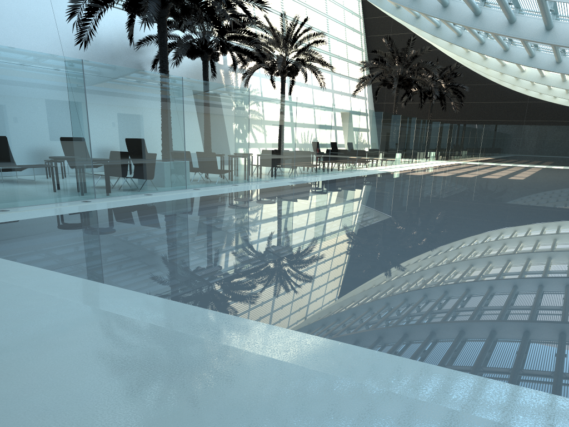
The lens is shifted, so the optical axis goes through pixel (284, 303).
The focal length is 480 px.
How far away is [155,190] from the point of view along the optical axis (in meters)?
11.6

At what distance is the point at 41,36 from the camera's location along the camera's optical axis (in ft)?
50.5

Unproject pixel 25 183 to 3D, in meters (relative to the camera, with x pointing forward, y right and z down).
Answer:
(8.82, -4.71, -2.18)

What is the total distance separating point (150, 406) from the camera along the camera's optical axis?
2.52 metres

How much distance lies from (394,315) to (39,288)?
319cm

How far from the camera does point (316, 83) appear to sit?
3127cm

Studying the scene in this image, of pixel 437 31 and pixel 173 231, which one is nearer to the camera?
pixel 173 231

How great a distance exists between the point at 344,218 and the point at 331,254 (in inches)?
118

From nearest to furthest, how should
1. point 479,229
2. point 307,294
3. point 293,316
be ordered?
point 293,316 < point 307,294 < point 479,229

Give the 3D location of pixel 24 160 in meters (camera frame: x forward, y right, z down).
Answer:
(8.72, -4.68, -2.58)

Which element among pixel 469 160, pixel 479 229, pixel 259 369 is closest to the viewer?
pixel 259 369

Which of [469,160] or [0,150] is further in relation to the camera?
[469,160]

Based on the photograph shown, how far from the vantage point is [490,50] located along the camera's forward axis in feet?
61.2

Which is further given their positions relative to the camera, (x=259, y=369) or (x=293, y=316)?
(x=293, y=316)

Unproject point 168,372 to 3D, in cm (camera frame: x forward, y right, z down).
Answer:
(288, -69, 41)

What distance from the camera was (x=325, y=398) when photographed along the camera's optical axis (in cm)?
264

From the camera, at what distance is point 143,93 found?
10.7 m

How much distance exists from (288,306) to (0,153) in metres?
6.93

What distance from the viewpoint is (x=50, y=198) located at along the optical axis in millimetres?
9301

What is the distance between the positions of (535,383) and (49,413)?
278cm

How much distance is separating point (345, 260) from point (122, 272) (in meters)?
2.57

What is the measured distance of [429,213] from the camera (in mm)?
9905

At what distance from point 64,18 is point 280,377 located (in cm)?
1807
